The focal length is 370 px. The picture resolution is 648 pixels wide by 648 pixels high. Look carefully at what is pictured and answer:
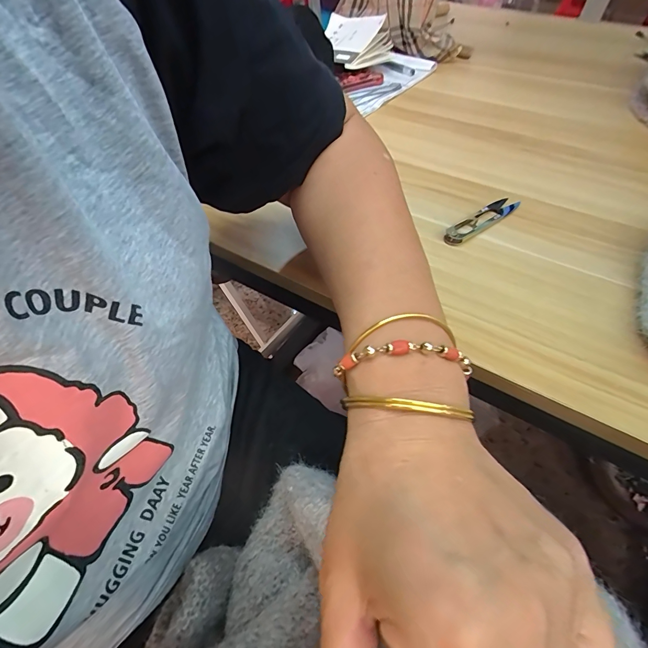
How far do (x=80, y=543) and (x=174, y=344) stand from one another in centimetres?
11.3

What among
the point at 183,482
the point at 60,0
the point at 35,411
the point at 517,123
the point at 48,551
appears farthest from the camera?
the point at 517,123

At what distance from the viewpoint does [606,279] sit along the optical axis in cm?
31.1

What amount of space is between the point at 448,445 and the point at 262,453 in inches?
6.96

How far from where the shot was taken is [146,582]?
0.774 ft

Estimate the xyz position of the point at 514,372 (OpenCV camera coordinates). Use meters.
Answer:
(0.130, 0.033, 0.255)

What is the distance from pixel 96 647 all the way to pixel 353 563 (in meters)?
0.202

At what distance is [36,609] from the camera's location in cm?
16.9

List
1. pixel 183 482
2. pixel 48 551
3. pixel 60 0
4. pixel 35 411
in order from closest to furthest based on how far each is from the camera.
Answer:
pixel 60 0 → pixel 35 411 → pixel 48 551 → pixel 183 482

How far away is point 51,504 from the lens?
0.525 ft

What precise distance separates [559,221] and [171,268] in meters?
0.357

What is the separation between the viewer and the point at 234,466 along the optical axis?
285 millimetres

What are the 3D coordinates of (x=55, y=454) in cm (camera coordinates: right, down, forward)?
(-11.0, 5.4, 15.3)

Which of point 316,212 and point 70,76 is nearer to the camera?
point 70,76

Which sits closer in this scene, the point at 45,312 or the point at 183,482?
the point at 45,312

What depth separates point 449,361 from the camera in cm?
16.8

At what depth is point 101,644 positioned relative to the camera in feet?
0.725

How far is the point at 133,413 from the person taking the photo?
0.181m

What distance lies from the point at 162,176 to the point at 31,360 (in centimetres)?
9.0

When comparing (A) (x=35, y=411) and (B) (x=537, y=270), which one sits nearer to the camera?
(A) (x=35, y=411)

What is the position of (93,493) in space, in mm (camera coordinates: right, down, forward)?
(-117, 86, 190)

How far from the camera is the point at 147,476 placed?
216mm

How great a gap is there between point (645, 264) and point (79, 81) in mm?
396
